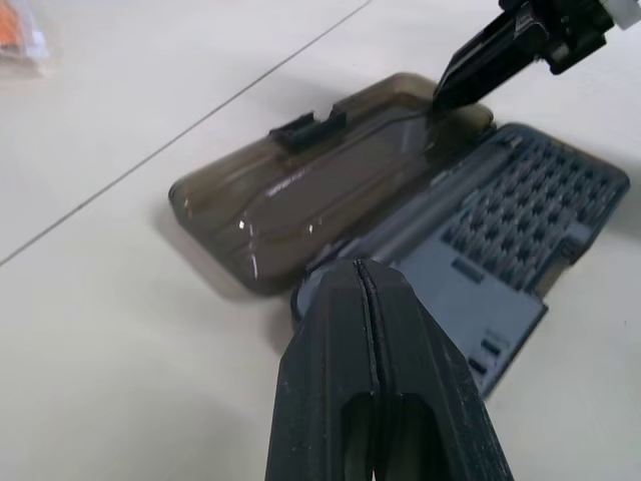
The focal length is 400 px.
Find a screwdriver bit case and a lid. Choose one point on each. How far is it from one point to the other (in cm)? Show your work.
Screwdriver bit case: at (479, 209), depth ≈ 19.1 cm
Lid: at (272, 207), depth ≈ 19.9 cm
Offset across the image ≈ 10.0 cm
Depth offset = 19.9 − 19.1 = 0.8 cm
Total distance = √(offset across the image² + depth offset²) = √(10.0² + 0.8²) = 10.0 cm
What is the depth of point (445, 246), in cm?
17.5
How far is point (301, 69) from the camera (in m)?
0.30
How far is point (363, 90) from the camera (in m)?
0.27
